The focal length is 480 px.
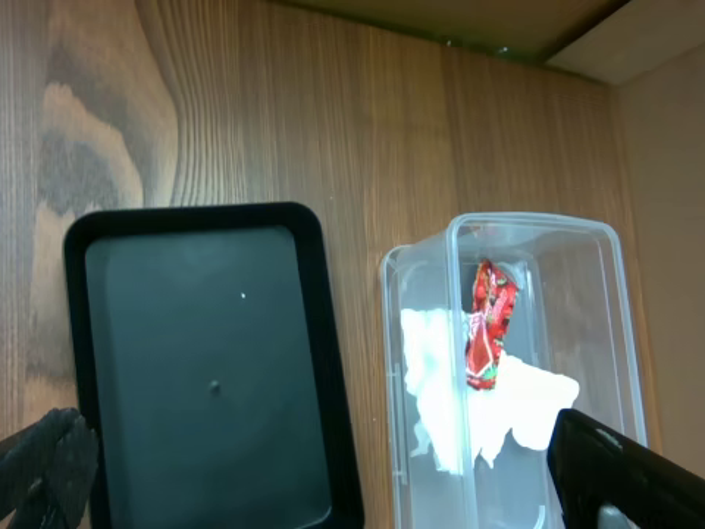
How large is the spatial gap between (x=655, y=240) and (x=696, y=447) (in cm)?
23.3

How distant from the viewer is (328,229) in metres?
0.43

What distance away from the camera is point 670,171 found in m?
0.57

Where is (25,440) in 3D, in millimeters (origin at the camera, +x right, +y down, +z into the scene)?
(-53, 28, 73)

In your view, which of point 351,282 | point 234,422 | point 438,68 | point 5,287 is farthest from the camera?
point 438,68

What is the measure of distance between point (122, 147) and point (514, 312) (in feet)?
1.33

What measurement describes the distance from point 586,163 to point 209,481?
0.54 metres

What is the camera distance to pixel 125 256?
35.2 cm

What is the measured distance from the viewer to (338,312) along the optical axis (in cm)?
42.2

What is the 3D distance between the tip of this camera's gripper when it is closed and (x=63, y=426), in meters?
0.05

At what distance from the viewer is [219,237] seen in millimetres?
386

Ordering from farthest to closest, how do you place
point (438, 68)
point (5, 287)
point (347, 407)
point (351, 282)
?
point (438, 68) → point (351, 282) → point (347, 407) → point (5, 287)

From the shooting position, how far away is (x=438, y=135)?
500 millimetres

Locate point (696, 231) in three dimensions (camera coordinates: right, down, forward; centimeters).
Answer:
(37.7, -3.6, 54.3)

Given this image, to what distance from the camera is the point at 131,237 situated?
0.36 meters

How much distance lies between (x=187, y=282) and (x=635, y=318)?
51.7cm

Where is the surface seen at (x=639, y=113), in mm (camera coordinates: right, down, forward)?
(350, -184, 601)

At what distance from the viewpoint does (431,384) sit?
0.41 metres

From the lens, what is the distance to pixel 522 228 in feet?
1.38

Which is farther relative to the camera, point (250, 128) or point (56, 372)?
point (250, 128)

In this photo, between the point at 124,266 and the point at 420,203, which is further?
the point at 420,203

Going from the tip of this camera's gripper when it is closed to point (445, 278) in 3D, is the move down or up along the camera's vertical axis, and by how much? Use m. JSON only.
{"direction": "up", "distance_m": 0.023}

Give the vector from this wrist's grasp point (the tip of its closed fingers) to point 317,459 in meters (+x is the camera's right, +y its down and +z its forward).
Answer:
(-0.022, 0.127, 0.297)

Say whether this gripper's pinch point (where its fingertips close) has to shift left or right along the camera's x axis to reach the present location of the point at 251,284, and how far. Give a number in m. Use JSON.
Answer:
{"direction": "left", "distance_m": 0.077}

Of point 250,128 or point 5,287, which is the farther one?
point 250,128

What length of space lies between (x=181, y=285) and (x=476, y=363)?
0.27 m

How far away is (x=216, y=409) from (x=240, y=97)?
0.26m
